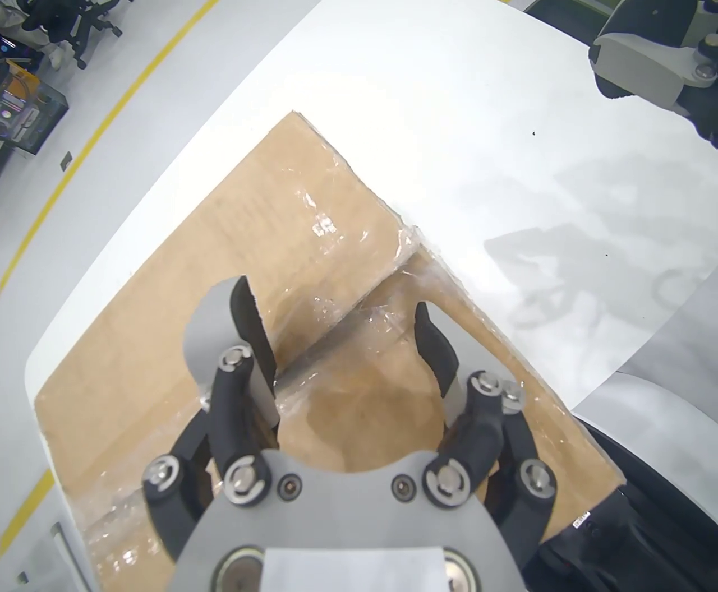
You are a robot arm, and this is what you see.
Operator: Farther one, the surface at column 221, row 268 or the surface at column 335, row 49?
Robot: the surface at column 335, row 49
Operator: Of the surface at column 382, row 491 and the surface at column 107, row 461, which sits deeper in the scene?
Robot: the surface at column 107, row 461
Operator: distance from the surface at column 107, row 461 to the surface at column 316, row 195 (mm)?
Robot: 221 mm
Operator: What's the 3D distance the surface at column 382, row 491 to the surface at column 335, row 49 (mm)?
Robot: 493 mm
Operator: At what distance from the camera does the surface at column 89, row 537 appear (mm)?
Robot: 161 mm
